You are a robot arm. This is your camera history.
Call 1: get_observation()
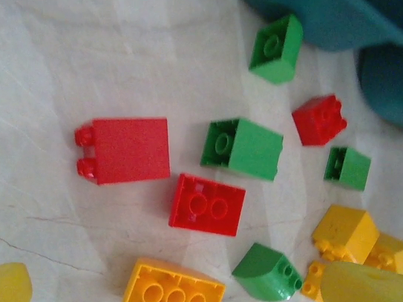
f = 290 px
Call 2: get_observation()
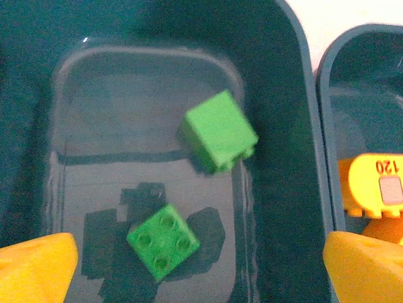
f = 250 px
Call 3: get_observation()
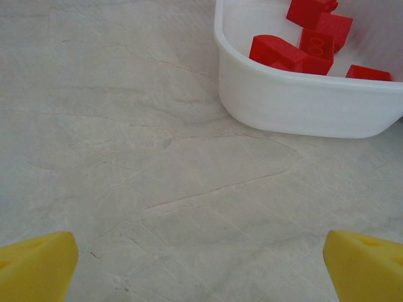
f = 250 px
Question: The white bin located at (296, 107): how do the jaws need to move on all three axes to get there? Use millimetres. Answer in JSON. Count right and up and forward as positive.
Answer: {"right_mm": 64, "up_mm": 28, "forward_mm": 90}

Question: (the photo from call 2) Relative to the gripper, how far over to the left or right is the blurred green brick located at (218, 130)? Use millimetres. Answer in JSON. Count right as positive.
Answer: {"right_mm": 12}

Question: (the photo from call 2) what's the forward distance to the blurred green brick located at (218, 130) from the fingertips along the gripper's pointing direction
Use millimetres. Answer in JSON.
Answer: {"answer_mm": 72}

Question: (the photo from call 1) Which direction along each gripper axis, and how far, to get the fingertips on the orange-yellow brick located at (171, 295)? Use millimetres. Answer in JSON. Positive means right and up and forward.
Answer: {"right_mm": -1, "up_mm": -74, "forward_mm": 56}

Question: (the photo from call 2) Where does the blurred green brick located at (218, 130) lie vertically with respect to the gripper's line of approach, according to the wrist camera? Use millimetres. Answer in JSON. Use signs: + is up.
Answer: {"up_mm": 18}

